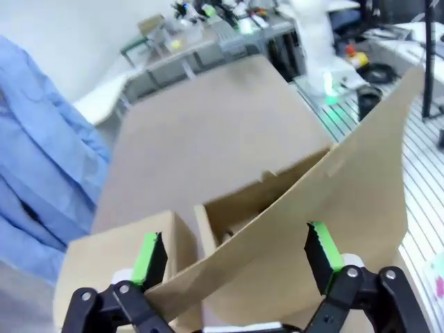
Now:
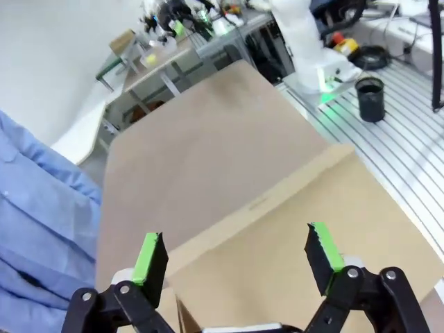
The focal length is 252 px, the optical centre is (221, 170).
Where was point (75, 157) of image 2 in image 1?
[92, 117]
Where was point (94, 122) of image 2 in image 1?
[113, 91]
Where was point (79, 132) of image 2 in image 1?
[96, 98]
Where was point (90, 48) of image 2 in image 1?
[117, 26]
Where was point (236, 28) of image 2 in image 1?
[260, 29]
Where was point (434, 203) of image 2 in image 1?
[413, 202]
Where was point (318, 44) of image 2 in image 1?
[330, 49]
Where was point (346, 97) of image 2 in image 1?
[349, 103]
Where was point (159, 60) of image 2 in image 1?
[184, 45]
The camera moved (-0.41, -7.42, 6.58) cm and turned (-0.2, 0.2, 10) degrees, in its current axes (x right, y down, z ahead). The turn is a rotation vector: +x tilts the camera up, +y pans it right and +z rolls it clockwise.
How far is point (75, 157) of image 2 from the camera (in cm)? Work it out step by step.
Same point in image 1: (92, 117)
Lens distortion: too large to triangulate
Depth by eye ≈ 102.7 cm
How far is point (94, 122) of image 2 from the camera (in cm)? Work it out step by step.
Same point in image 1: (113, 91)
Lens distortion: too large to triangulate
Depth by eye ≈ 121.1 cm
